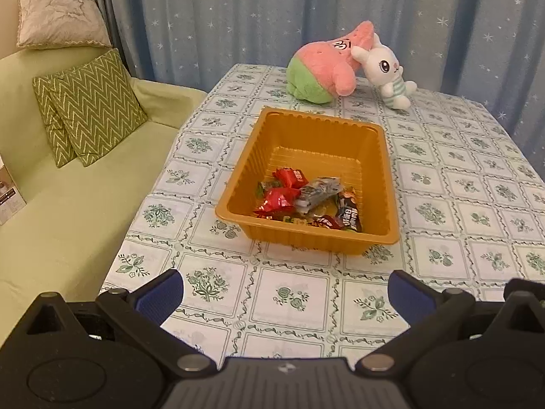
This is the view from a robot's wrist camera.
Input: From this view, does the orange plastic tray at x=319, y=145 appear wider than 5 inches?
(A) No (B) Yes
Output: B
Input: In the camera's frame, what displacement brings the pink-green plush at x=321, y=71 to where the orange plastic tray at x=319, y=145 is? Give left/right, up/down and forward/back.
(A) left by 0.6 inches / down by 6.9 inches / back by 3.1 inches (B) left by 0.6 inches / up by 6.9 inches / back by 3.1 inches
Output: A
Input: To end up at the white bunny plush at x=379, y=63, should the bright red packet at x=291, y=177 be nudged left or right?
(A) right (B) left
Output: A
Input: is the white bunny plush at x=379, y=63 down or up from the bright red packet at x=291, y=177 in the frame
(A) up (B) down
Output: A
